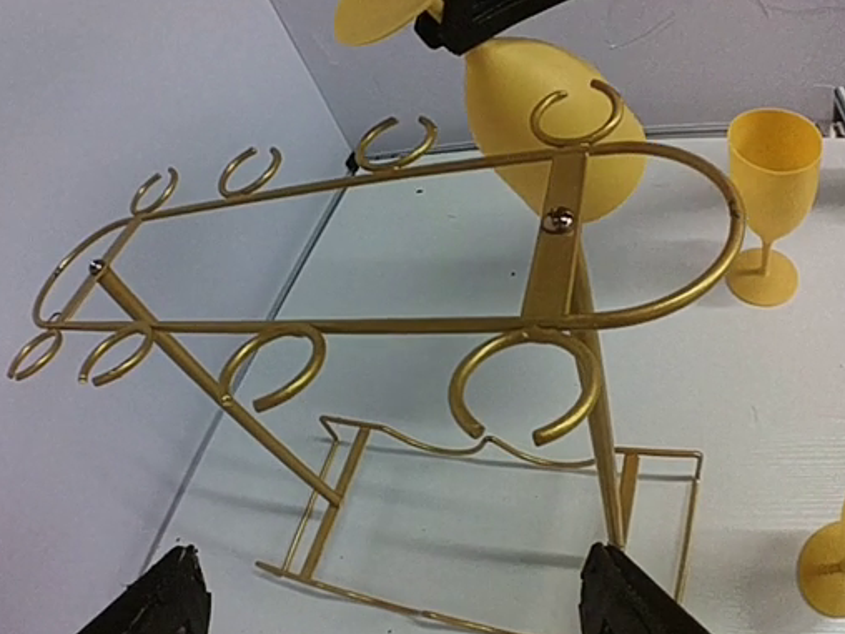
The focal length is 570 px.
[request] Camera view: the gold rack near <559, 317> left or right of the gripper?
[reply] Confirmed: right.
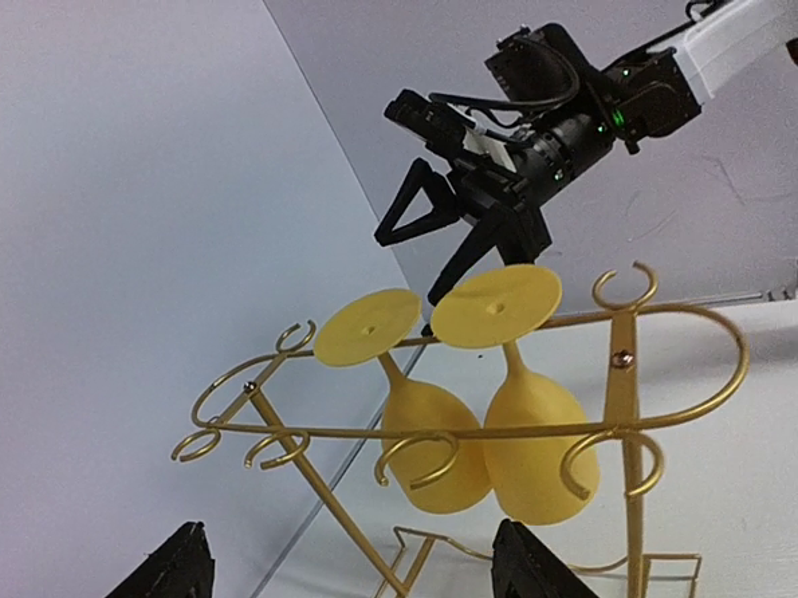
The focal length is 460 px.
[request] Camera view: the gold rack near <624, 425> left or right of the gripper?
[reply] Confirmed: right.
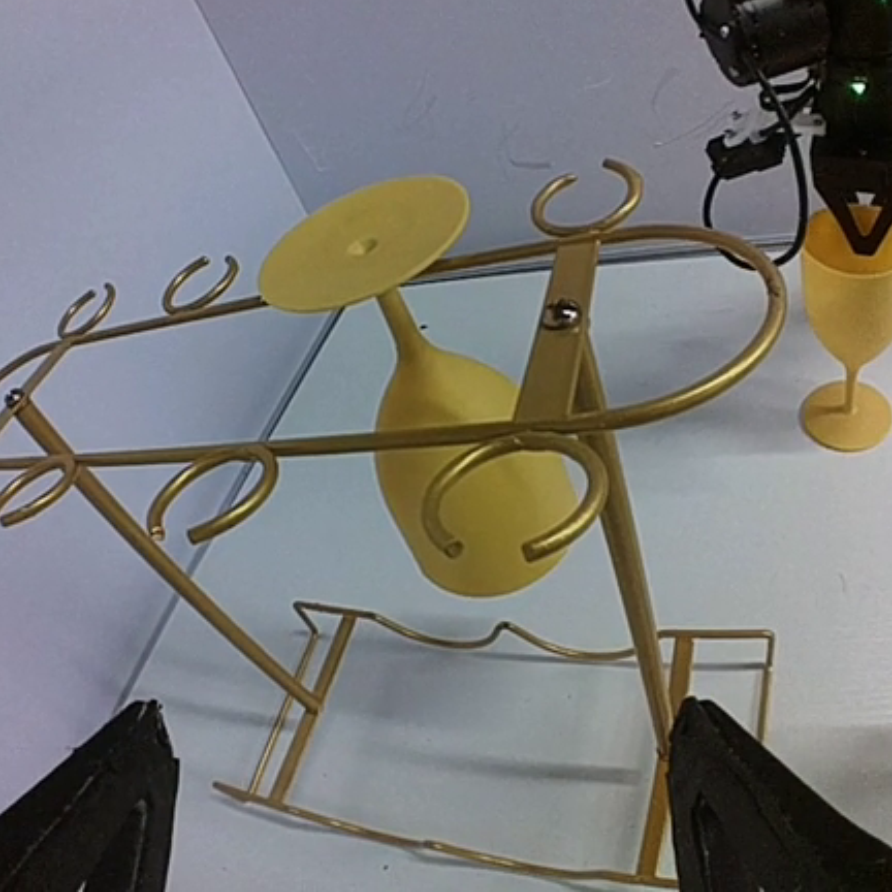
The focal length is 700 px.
[request] Camera view: the gold rack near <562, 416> left or right of the gripper?
[reply] Confirmed: right.
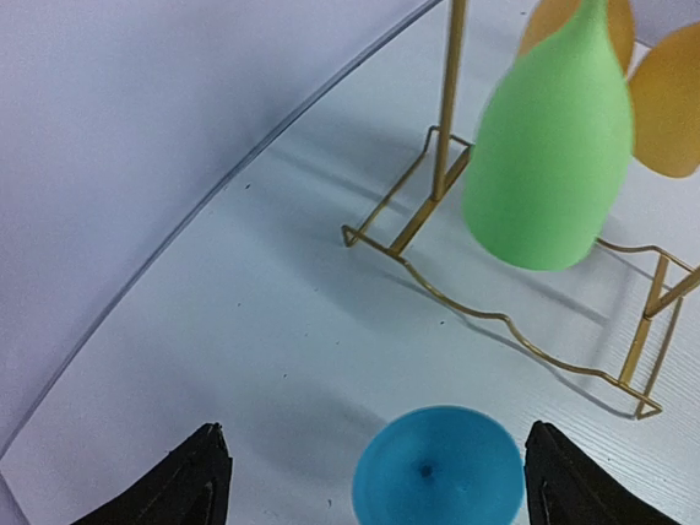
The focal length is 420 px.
[request] Camera view: the blue bowl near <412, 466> left or right of the gripper?
[reply] Confirmed: right.
